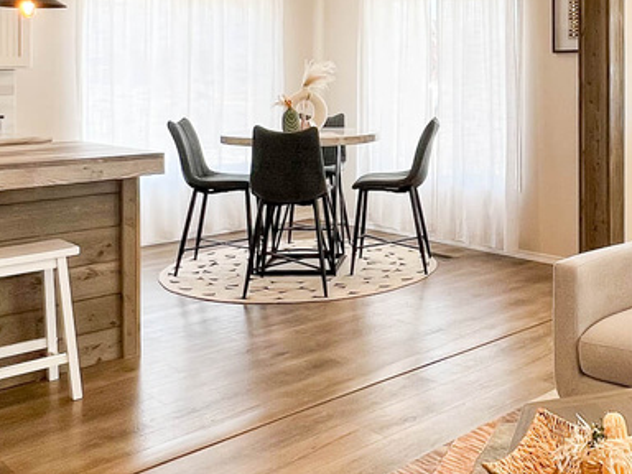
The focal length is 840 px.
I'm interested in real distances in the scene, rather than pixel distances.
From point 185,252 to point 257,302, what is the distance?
5.51 ft

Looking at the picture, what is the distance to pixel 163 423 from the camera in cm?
339

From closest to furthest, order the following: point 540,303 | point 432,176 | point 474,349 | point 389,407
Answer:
point 389,407
point 474,349
point 540,303
point 432,176

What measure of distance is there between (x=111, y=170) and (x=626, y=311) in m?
2.28

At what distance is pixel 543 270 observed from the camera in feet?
18.4

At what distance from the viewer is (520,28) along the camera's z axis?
5.73 metres

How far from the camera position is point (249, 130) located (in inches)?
288

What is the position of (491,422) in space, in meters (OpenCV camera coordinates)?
(0.66, 0.69, 3.14)

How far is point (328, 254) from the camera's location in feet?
18.6

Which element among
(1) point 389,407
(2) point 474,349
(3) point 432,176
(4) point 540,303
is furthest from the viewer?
(3) point 432,176

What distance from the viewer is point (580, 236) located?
481 cm

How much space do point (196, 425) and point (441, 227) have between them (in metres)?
3.67

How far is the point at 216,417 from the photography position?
11.2 feet

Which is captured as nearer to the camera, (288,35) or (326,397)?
(326,397)

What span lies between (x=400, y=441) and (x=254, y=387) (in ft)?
2.80

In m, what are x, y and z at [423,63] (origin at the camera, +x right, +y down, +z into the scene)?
(0.86, -1.38, 6.54)

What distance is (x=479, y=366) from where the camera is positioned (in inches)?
148

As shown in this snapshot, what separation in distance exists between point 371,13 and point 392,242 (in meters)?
1.93

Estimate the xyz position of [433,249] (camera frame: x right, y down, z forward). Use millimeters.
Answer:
(926, 93, 6471)

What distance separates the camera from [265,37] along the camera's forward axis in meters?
7.27

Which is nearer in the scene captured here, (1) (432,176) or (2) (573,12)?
(2) (573,12)

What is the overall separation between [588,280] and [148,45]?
4.75 meters
